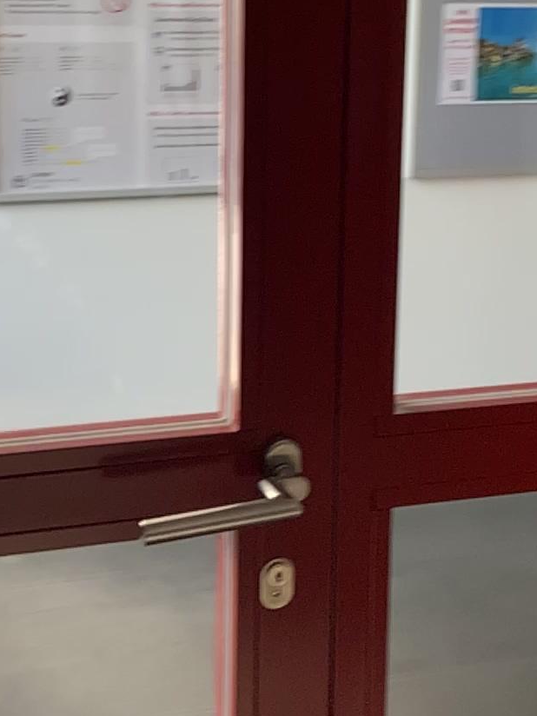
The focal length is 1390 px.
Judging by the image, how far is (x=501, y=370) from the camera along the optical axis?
14.6 ft

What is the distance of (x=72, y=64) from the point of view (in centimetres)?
375

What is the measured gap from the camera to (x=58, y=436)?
1199mm

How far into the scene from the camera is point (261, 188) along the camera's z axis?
118 centimetres

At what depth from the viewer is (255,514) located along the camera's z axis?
1.23m

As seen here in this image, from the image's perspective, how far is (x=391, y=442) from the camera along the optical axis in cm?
129

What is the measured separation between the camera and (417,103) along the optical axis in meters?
4.14

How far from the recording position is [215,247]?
3.92ft

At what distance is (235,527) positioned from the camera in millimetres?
1262
